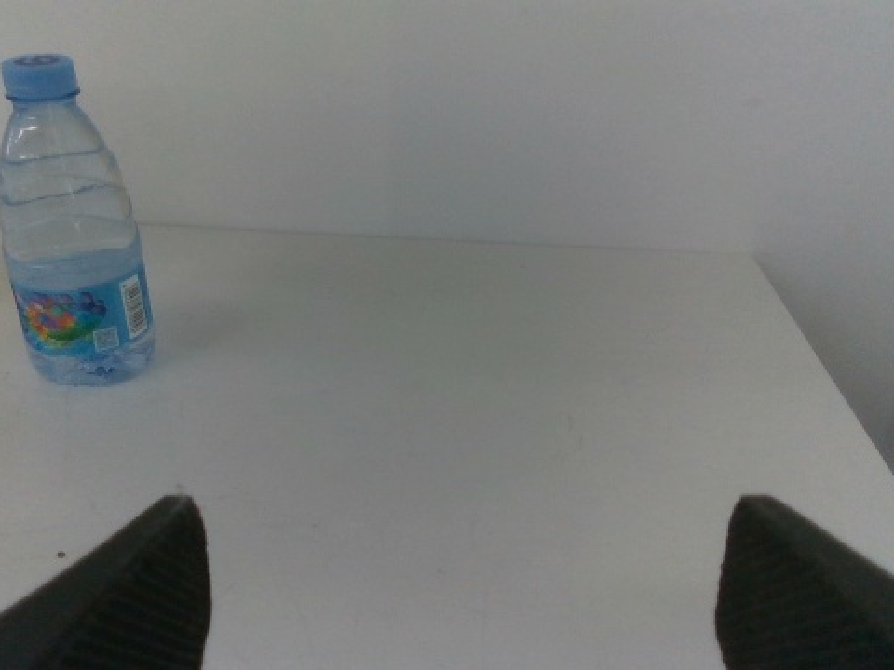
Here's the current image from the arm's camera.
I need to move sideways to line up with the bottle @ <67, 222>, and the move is eighteen centimetres left.
